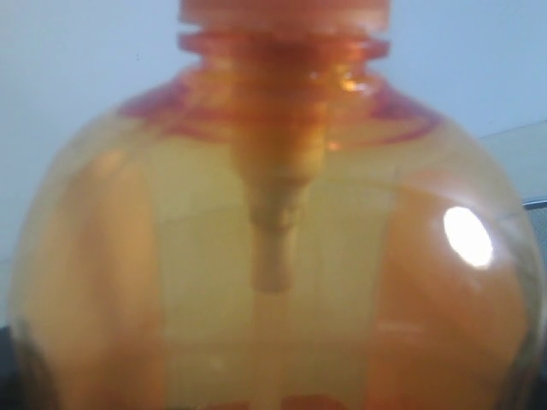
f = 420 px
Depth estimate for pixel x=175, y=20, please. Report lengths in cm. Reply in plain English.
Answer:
Pixel x=175, y=20 has a depth from the camera of 38.6 centimeters.
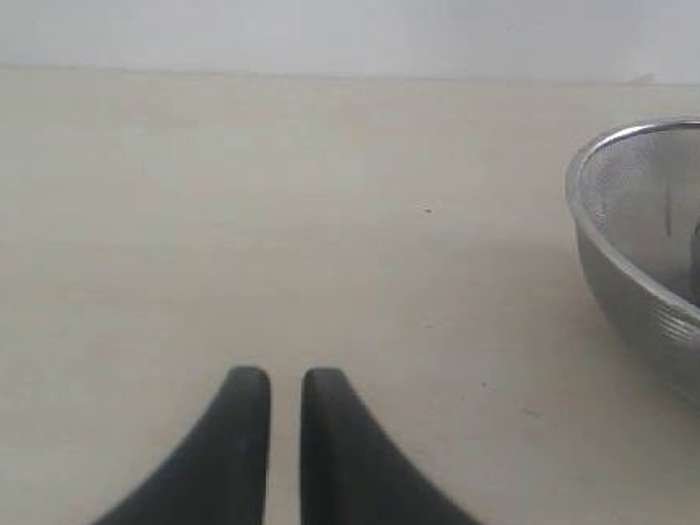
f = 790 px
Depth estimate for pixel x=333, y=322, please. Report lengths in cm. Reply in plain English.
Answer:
Pixel x=333, y=322 has a depth from the camera of 40.3 centimeters.
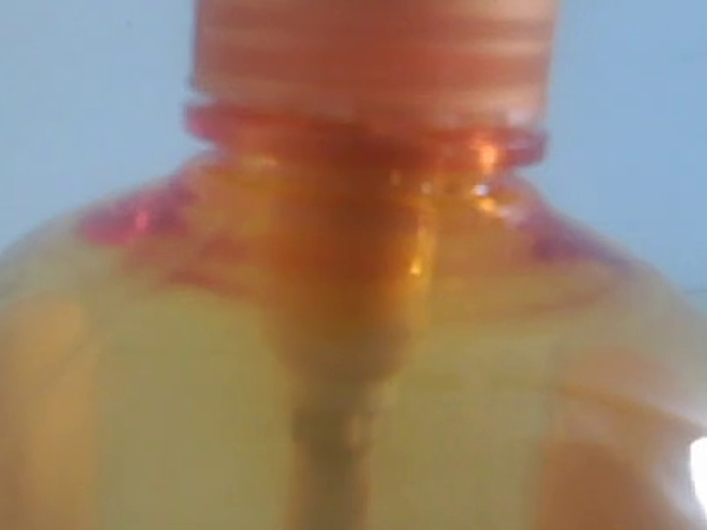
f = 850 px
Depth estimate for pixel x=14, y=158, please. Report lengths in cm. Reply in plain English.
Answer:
Pixel x=14, y=158 has a depth from the camera of 41.3 centimeters.
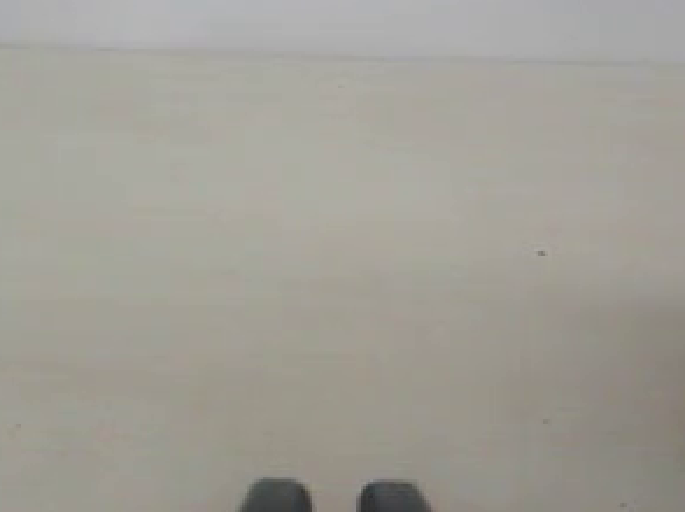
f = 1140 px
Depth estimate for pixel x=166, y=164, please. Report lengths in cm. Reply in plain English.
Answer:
Pixel x=166, y=164 has a depth from the camera of 55.8 centimeters.
